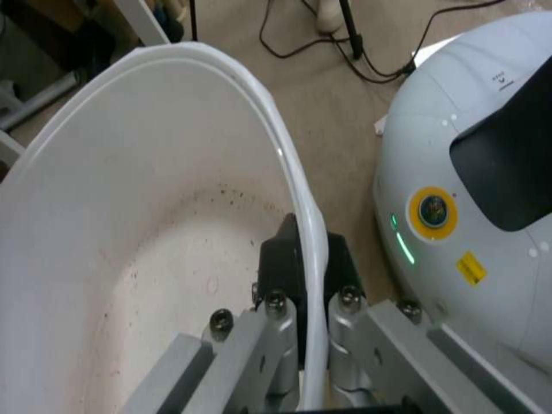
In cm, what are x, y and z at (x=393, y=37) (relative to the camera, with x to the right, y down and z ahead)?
(44.2, -47.9, 104.6)

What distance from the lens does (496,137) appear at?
0.56 metres

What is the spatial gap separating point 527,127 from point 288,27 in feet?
3.08

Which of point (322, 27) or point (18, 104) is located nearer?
point (322, 27)

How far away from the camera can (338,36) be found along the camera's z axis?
111.6cm

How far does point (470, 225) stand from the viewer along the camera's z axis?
1.714 ft

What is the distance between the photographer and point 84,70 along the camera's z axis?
4.828 feet

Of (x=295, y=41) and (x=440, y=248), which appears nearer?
(x=440, y=248)

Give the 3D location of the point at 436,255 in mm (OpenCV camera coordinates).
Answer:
(310, 70, 537)

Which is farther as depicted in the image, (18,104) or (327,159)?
(18,104)

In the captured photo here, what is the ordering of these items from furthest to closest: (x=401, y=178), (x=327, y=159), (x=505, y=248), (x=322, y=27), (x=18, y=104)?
1. (x=18, y=104)
2. (x=322, y=27)
3. (x=327, y=159)
4. (x=401, y=178)
5. (x=505, y=248)

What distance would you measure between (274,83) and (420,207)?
733 mm

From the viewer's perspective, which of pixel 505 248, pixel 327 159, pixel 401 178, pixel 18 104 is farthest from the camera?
pixel 18 104

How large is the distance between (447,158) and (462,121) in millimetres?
75

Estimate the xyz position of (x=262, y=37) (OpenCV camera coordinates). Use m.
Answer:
(-0.062, -0.564, 1.231)

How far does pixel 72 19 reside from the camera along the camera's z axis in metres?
1.36

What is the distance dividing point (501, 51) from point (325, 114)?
1.679ft

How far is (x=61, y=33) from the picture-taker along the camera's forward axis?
4.504ft

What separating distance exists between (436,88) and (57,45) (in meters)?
1.72

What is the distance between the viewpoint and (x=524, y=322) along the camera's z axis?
47.2cm

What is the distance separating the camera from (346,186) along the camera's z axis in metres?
0.90

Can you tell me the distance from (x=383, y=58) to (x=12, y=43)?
2210 mm

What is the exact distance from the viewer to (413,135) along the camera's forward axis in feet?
2.02
